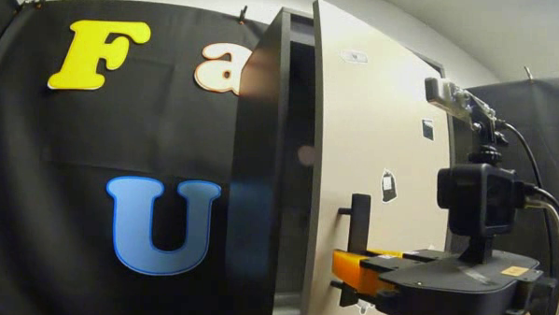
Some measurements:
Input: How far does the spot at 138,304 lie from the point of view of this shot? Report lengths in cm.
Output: 67.7
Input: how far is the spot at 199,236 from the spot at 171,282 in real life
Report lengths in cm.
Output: 17.7
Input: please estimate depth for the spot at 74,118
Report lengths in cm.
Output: 69.7
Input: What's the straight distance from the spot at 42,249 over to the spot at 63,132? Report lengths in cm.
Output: 37.7
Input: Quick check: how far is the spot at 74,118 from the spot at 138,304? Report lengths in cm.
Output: 63.8
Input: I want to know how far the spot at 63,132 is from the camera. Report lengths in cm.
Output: 67.7
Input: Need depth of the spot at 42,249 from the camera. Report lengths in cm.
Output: 58.6
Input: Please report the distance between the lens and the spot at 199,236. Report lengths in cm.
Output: 80.3
